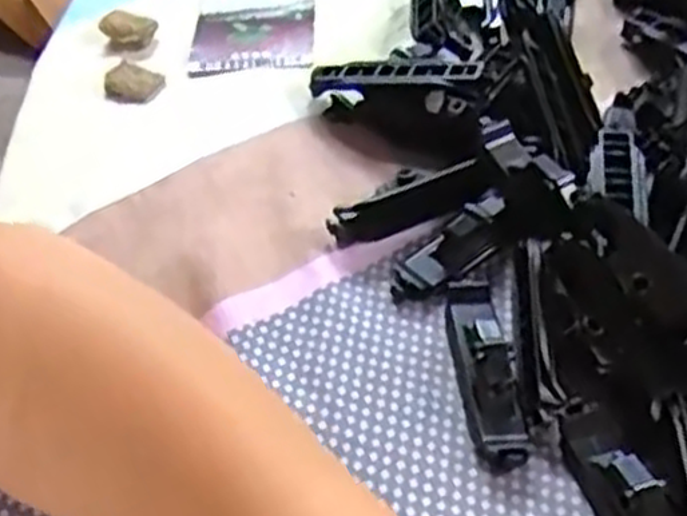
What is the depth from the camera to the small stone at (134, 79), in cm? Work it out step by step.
Opposite edges: (103, 81), (165, 81)
True size parallel to the image plane: about 3.0 cm
Size in the image = 165 - 103 = 62 px
Focal length: about 930 px
Depth = focal length * true size / size in the image = 930 * 3.0 / 62 = 45.0 cm
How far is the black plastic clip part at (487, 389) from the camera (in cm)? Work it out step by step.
Opposite edges: (467, 280), (510, 472)
True size parallel to the image plane: about 6.9 cm
Size in the image = sqrt((510 - 467)^2 + (472 - 280)^2) = 197 px
Depth = focal length * true size / size in the image = 930 * 6.9 / 197 = 32.6 cm
